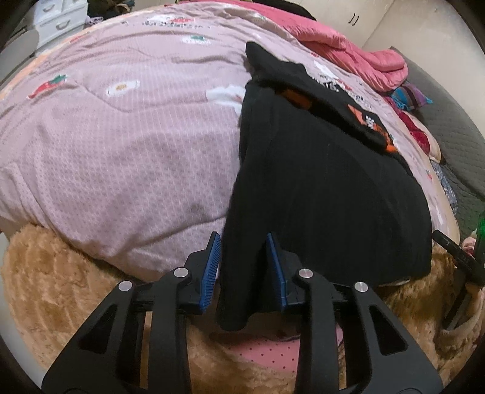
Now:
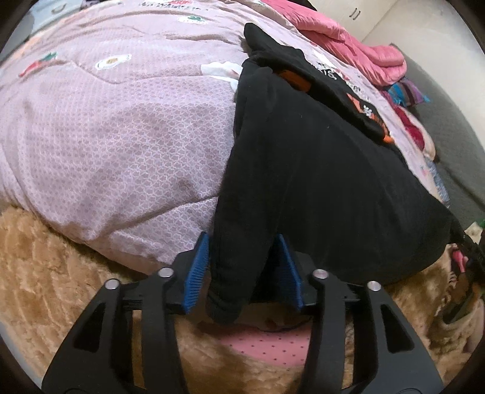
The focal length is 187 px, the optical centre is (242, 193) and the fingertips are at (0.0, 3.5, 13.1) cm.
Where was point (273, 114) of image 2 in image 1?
[276, 136]
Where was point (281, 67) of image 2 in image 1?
[283, 87]
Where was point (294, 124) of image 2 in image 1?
[295, 145]
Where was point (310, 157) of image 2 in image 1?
[311, 176]
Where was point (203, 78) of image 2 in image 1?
[208, 104]
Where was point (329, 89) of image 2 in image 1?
[331, 105]
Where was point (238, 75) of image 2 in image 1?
[241, 99]
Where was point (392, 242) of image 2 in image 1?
[394, 249]
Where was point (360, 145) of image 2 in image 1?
[360, 159]
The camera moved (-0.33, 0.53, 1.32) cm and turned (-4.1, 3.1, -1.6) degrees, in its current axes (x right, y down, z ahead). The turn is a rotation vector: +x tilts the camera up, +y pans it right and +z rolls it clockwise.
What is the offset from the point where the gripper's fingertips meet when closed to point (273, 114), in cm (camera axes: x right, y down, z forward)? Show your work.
Same point in image 1: (276, 136)
Lens distortion: too large to triangulate
Depth by eye ≈ 13.6 cm
Right of the camera ≈ 2.5 cm
Down from the camera ≈ -6.2 cm
Offset = (right, down, depth) − fingertips = (2.5, -6.2, 13.6) − (0.0, 3.5, 13.1) = (2.5, -9.7, 0.5) cm
Is that point where the fingertips would close? no
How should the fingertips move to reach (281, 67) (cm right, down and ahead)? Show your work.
Same point in image 1: (283, 87)
Lens distortion: too large to triangulate
Depth by eye ≈ 19.6 cm
Right of the camera ≈ 5.0 cm
Down from the camera ≈ -16.0 cm
Offset = (right, down, depth) − fingertips = (5.0, -16.0, 19.6) − (0.0, 3.5, 13.1) = (5.0, -19.5, 6.5) cm
Is that point where the fingertips would close? no
